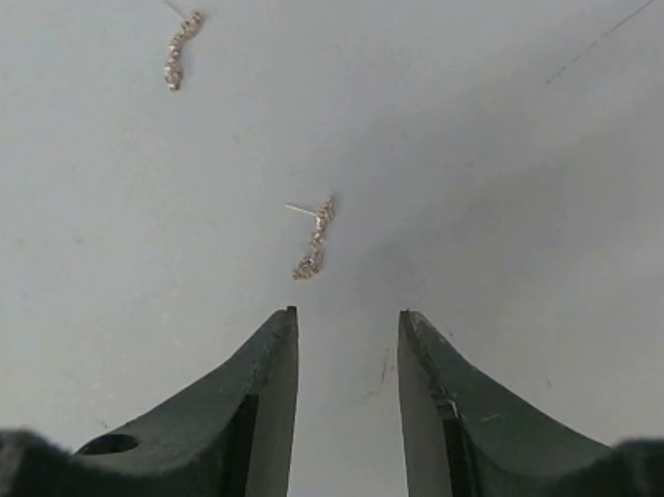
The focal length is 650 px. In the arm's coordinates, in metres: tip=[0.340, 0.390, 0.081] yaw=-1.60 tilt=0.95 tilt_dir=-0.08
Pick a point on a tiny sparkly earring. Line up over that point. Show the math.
Tiny sparkly earring: at (191, 22)
Where the gripper would land: (336, 316)
Error right in the image ≈ -0.047 m
Error up in the image ≈ 0.096 m
Image right, in the arm's axes = (cos(yaw), sin(yaw)) = (cos(-1.60), sin(-1.60)) = (-0.029, -1.000)
Image up, in the arm's axes = (-sin(yaw), cos(yaw)) = (1.000, -0.029)
Move = error right × image right + error up × image up = -0.047 × (-0.029, -1.000) + 0.096 × (1.000, -0.029) = (0.097, 0.044) m
Goal = tip + move = (0.340, 0.390) + (0.097, 0.044) = (0.437, 0.434) m
Distance to move = √(0.097² + 0.044²) = 0.107 m
Lined up to begin with (within 0.02 m)? 0.107 ≥ 0.02, so no
